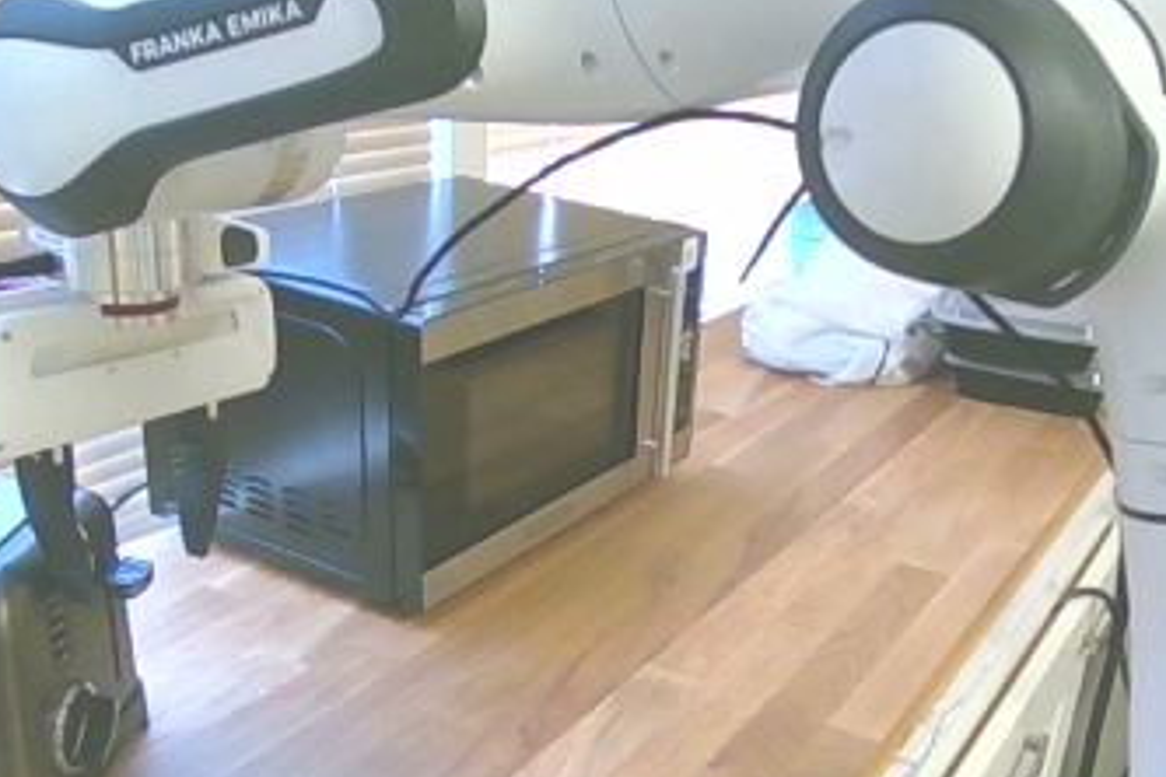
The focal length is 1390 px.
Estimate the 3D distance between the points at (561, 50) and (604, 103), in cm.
3.0
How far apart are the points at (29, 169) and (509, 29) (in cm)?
21.8
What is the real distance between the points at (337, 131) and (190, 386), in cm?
19.7
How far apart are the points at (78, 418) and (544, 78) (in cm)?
35.5
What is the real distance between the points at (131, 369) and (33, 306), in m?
0.07
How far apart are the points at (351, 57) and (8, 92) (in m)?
0.15
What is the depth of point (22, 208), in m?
0.60
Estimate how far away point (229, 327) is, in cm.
81.7
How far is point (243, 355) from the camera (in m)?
0.83
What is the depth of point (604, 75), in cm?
54.6
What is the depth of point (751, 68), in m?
0.54
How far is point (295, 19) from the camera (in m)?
0.53
